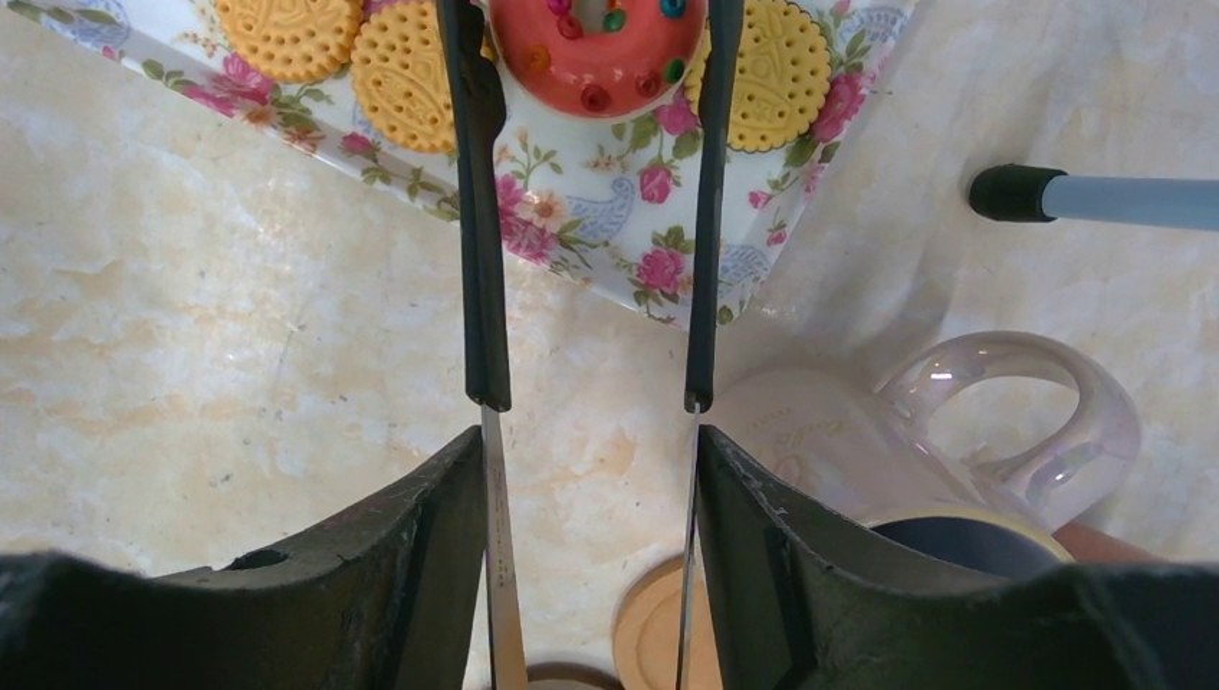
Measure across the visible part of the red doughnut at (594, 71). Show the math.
Physical size ≈ 5.7 cm
Edges: (503, 59), (689, 59)
Size in pixels = 689 - 503 = 186 px
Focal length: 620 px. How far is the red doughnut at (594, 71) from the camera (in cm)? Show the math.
Depth = focal length · physical size / size in pixels = 620 · 5.7 / 186 = 19.0 cm
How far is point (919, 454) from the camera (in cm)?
16.4
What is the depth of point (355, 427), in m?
0.252
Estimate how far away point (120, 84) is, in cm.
22.1
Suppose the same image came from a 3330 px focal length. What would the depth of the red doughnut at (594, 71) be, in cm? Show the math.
Depth = focal length · physical size / size in pixels = 3330 · 5.7 / 186 = 102.0 cm
